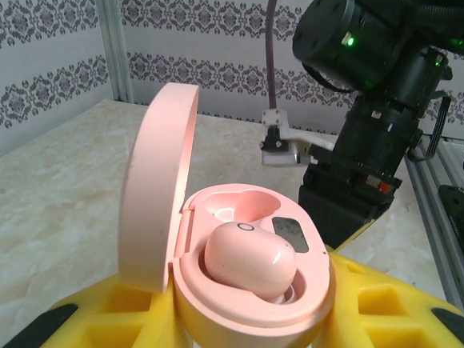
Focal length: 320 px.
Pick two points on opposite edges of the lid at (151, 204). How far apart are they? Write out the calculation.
Physical size ≈ 4.9 cm
Edge pixels: (137, 288), (172, 83)
Size in pixels = sqrt((172 - 137)^2 + (288 - 83)^2) = 208 px
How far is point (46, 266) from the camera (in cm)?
36.1
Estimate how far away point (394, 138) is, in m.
0.249
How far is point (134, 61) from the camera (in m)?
0.805
